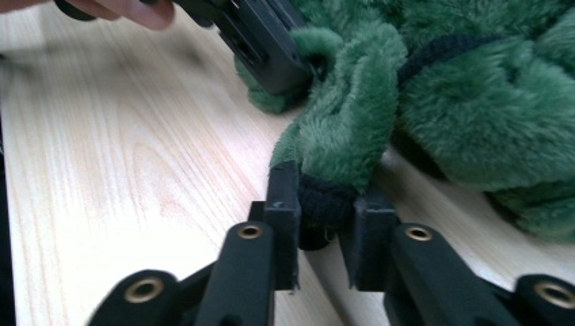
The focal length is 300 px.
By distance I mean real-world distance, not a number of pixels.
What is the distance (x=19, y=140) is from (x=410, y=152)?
223mm

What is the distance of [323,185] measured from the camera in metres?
0.078

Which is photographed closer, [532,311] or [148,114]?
[532,311]

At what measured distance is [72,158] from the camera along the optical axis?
162 millimetres

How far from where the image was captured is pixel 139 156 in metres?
0.154

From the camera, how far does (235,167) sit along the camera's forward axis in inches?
5.54

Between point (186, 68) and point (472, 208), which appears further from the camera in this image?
point (186, 68)

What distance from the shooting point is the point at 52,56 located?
22.6 cm

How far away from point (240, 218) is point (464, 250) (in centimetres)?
8.6

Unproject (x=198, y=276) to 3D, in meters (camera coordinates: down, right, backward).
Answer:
(0.024, -0.019, -0.062)

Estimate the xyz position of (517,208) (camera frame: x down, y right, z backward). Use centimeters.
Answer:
(1.7, 8.4, -10.7)

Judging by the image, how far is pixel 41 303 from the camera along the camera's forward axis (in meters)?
0.120

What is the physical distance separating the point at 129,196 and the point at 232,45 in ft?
0.283

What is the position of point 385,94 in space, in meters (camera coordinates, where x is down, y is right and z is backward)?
(-0.018, 0.025, -0.076)

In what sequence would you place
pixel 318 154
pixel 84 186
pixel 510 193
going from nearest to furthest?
pixel 318 154 < pixel 510 193 < pixel 84 186

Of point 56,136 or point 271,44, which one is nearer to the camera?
point 271,44

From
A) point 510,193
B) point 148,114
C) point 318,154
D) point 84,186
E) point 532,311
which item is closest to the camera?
point 532,311

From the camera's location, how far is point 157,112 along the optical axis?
0.171m

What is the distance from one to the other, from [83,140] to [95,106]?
2.7 cm

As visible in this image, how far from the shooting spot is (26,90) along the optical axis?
207 millimetres

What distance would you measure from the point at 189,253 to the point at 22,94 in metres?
0.188

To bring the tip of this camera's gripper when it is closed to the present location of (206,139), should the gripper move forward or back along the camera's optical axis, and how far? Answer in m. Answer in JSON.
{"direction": "forward", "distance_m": 0.041}

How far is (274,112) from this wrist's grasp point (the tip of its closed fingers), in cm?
5.5

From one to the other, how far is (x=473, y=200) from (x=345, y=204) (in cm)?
6.9

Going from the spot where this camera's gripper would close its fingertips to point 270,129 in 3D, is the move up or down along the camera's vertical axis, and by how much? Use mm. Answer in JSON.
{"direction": "up", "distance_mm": 23}

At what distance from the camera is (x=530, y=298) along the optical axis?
0.052 m

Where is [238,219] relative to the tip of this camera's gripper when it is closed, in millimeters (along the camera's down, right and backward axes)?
(18, -30, -14)
